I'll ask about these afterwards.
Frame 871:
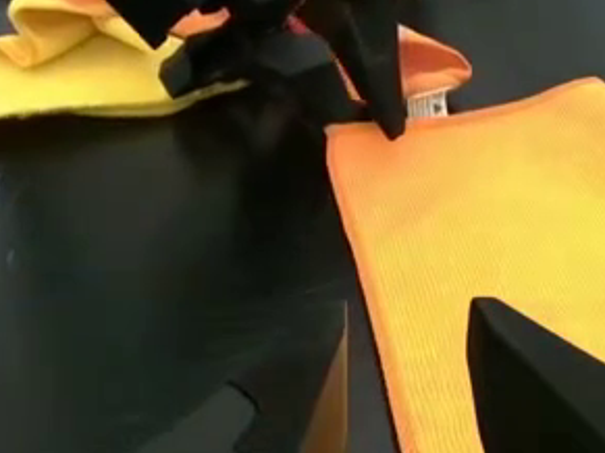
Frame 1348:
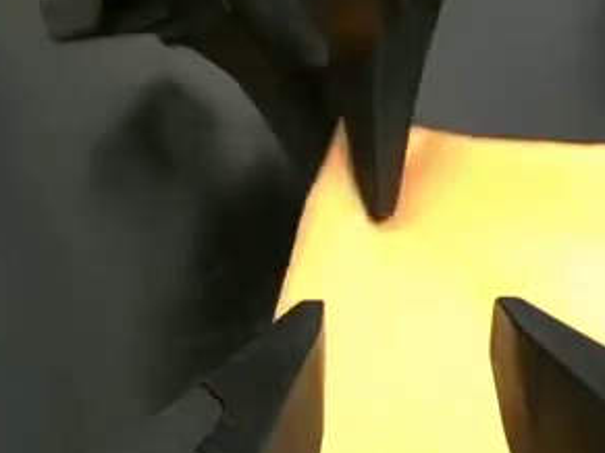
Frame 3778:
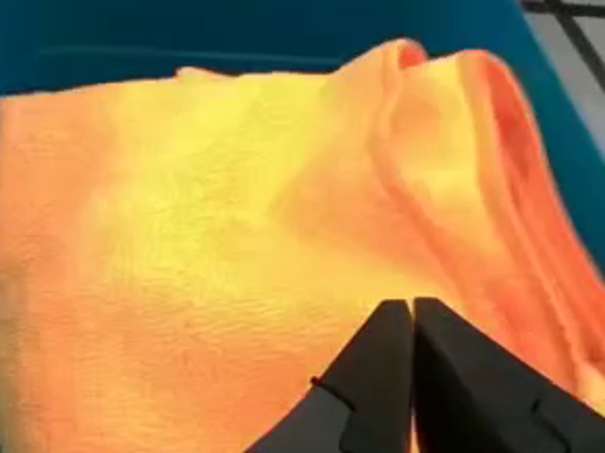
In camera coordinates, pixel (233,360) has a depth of 16cm.
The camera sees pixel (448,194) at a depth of 18cm.
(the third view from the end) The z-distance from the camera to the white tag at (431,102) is 35cm.
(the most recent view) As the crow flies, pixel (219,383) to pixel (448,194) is 8cm.
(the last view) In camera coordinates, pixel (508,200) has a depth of 18cm.
